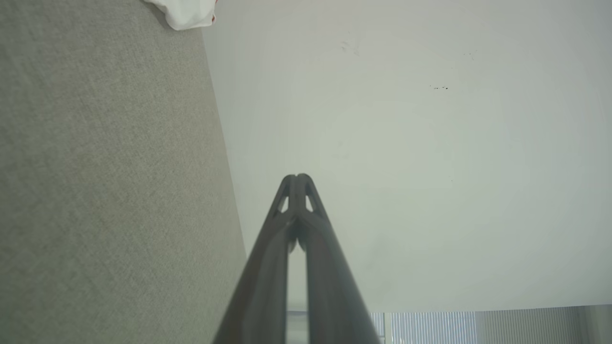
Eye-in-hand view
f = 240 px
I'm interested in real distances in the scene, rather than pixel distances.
[INFO] the spot at pixel 243,48 to the spot at pixel 204,141 straight line: 32.0 cm
[INFO] relative depth the spot at pixel 425,71 wrt the spot at pixel 189,309: 28.8 cm
[INFO] farther item, the spot at pixel 204,141 vs the spot at pixel 415,17: the spot at pixel 415,17
[INFO] deeper of the spot at pixel 365,120 and the spot at pixel 404,20: the spot at pixel 365,120
[INFO] viewer distance to the spot at pixel 243,48: 53.7 cm
[INFO] spatial distance the spot at pixel 425,71 to the spot at pixel 189,309: 66.4 cm
